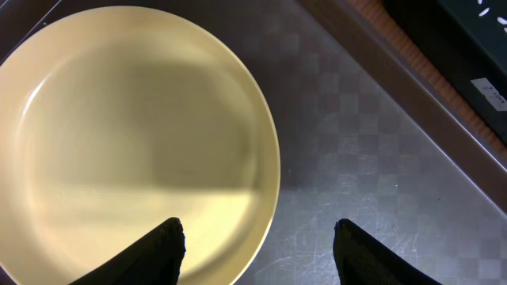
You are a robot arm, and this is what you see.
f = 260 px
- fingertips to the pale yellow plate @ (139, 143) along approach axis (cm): 8
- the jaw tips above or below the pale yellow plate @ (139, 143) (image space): below
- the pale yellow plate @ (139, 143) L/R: left
